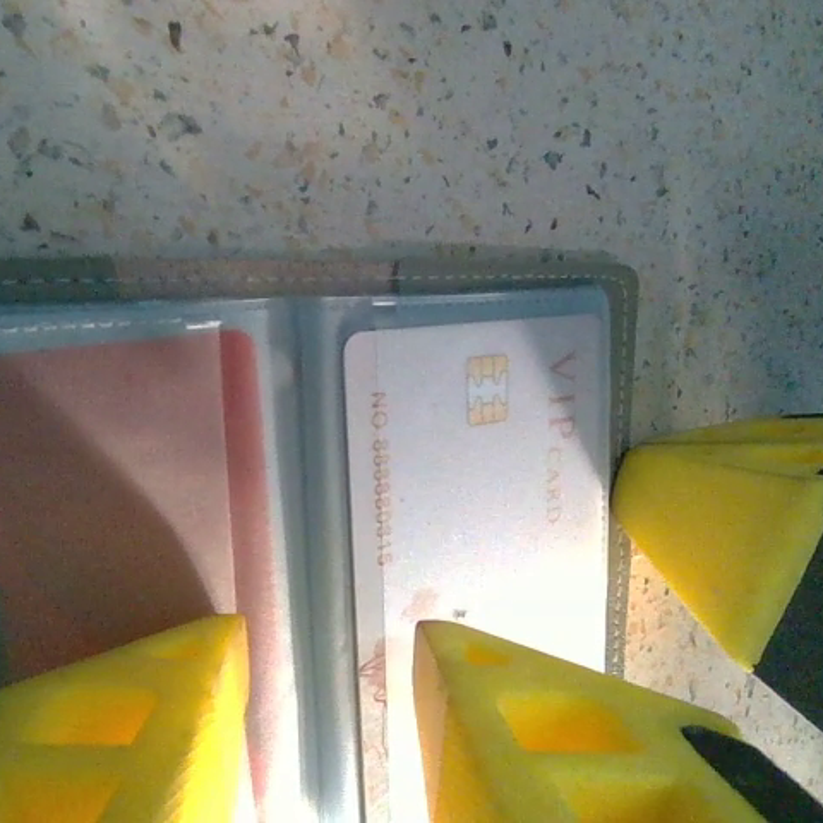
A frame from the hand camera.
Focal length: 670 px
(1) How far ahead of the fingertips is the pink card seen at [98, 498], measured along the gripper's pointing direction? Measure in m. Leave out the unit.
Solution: 0.005
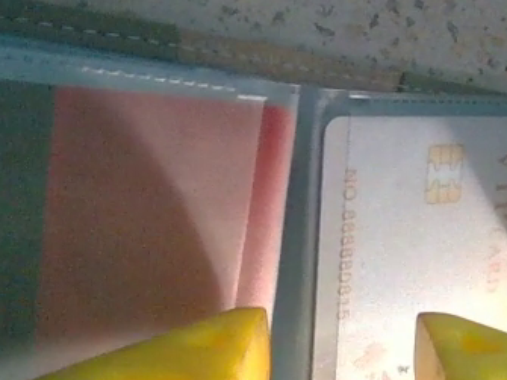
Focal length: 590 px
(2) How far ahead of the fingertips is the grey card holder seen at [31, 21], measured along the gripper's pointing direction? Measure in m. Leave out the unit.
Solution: 0.016
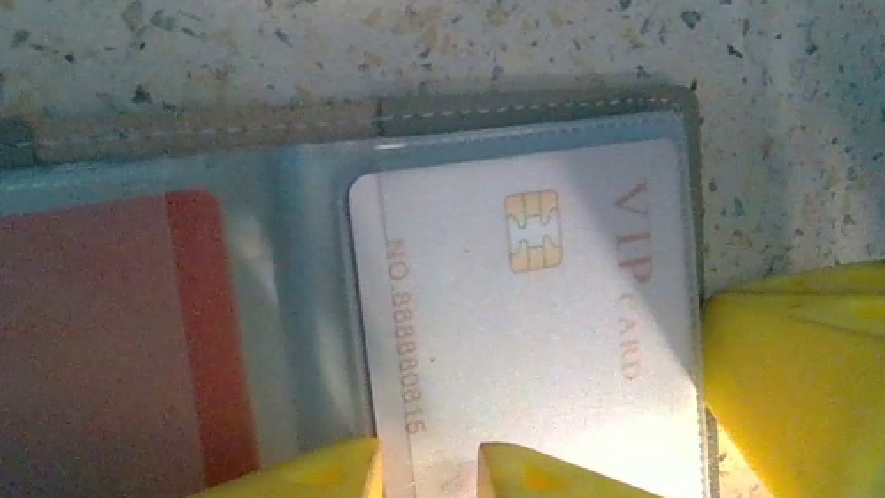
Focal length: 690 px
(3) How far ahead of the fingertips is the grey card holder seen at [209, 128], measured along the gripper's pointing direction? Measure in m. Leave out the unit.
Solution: 0.017
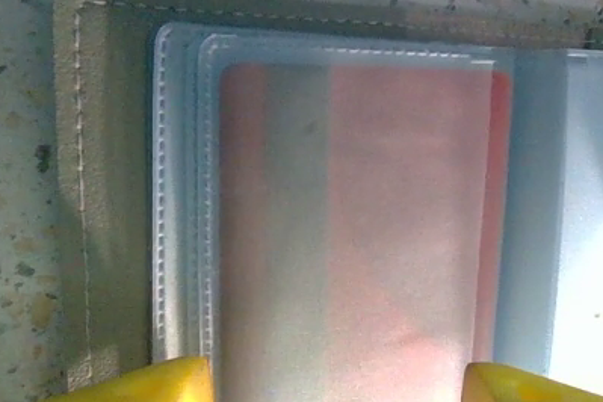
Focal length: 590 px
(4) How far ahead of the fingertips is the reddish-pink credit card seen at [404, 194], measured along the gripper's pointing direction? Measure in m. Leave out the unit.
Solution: 0.027
